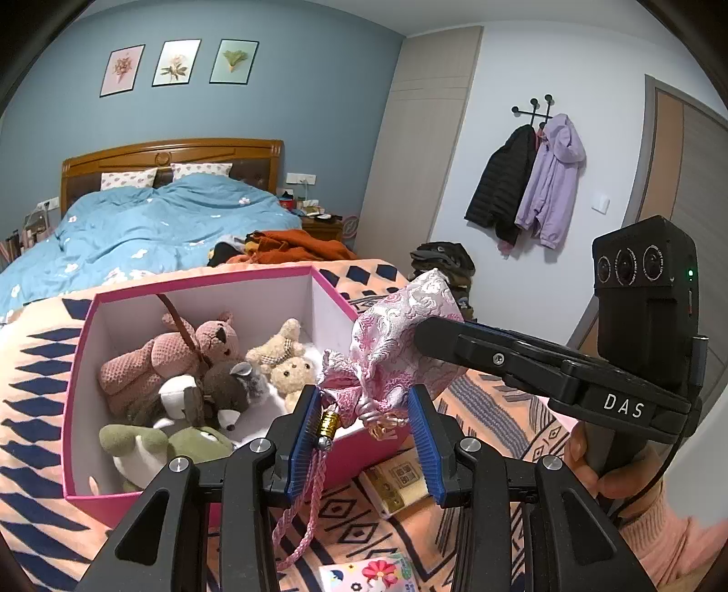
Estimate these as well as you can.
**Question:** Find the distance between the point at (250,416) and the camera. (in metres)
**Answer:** Approximately 0.27 m

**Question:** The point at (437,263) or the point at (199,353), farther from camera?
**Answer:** The point at (437,263)

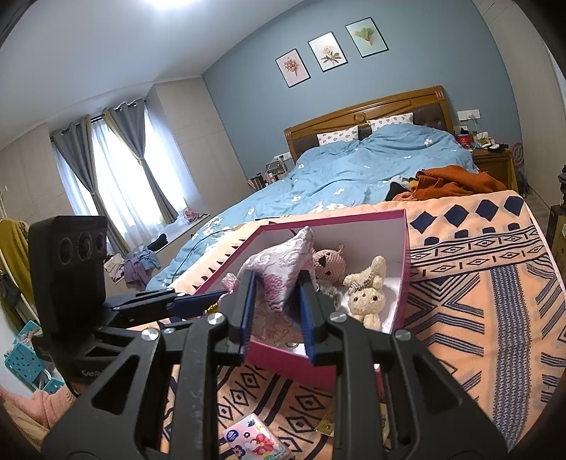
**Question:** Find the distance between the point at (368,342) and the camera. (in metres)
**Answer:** Approximately 0.06 m

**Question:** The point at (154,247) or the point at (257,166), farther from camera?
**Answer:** The point at (257,166)

